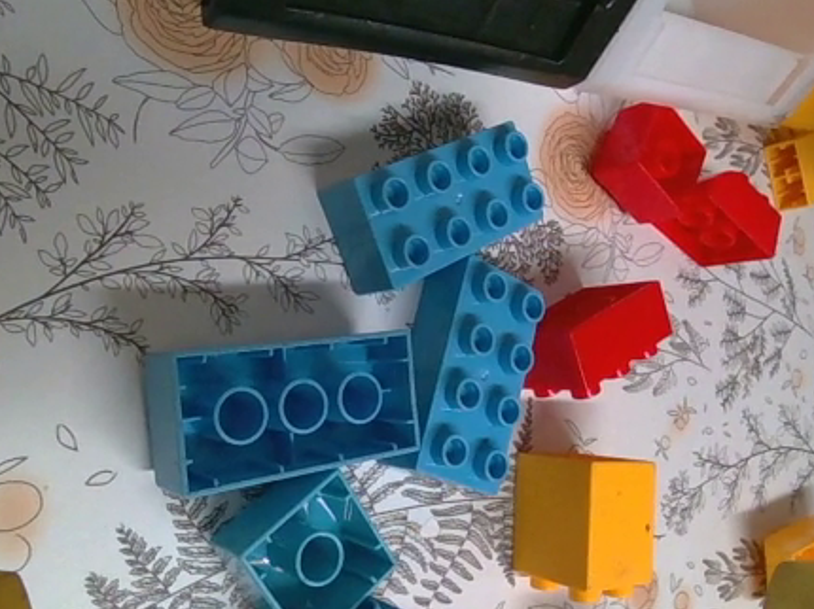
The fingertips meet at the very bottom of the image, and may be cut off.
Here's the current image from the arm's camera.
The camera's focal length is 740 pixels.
- Project the fingertip-to-blue legos at pixel <279, 411> vector onto the approach axis: how long is it? Use a full sentence.
- The blue legos at pixel <279, 411> lies ahead of the gripper tips, along the gripper axis, by 0.08 m.
- Does the blue legos at pixel <279, 411> lie left or right of the jaws? Use a full sentence.
- To reach the blue legos at pixel <279, 411>, the hand has to go left.
